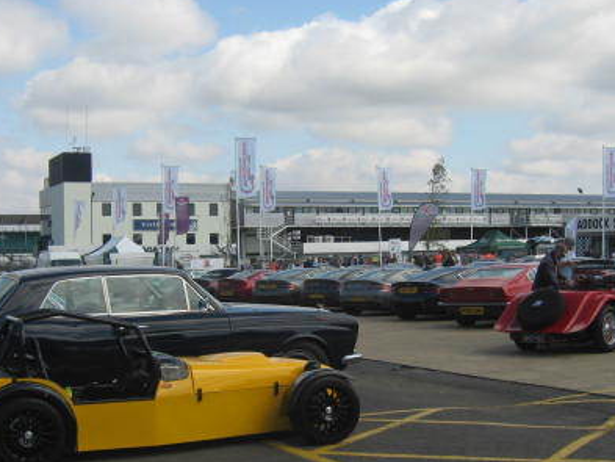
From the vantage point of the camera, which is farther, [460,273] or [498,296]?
[460,273]

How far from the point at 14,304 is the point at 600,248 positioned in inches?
2186

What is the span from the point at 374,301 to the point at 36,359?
16.7 metres

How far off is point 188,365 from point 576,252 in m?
44.7

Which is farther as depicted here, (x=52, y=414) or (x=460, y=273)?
(x=460, y=273)

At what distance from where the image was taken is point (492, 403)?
897 cm

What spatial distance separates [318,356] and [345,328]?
446mm

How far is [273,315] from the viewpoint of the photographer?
28.9ft

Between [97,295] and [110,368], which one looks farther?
[97,295]

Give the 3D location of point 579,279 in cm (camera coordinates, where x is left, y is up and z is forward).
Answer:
(-425, -76, 1357)

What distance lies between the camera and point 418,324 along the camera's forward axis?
19874mm

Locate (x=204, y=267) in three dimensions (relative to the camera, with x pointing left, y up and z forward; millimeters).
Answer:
(6079, -2142, 51798)

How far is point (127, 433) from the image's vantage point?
21.2 feet

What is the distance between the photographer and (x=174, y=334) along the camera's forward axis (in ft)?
27.2

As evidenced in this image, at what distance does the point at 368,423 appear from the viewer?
7911mm

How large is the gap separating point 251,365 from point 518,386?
14.2ft

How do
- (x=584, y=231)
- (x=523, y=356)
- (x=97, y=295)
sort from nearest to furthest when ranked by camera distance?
(x=97, y=295)
(x=523, y=356)
(x=584, y=231)

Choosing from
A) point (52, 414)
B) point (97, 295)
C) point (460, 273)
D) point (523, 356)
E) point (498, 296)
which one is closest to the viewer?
point (52, 414)

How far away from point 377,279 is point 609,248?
41.6 m

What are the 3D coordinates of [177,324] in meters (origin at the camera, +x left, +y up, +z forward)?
(1.24, -0.90, 8.36)

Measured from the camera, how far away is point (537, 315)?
1292 cm

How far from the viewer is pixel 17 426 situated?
6143 mm

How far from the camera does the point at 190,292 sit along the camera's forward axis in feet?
28.5
